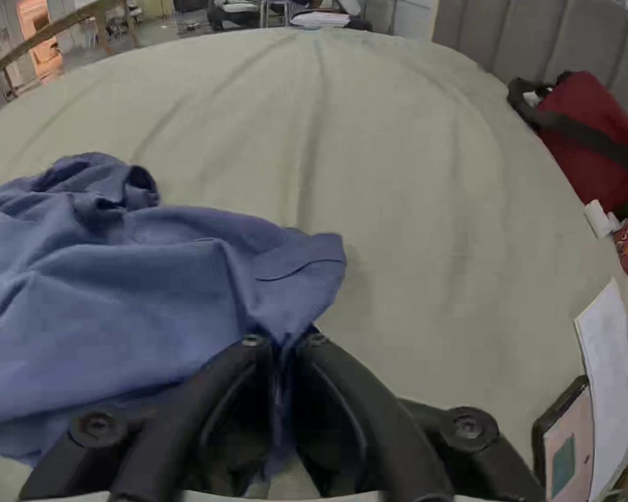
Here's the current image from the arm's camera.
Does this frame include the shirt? Yep.
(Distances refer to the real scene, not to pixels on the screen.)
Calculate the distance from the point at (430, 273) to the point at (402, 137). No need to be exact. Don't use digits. Fifteen centimetres.
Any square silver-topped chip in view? Nope.
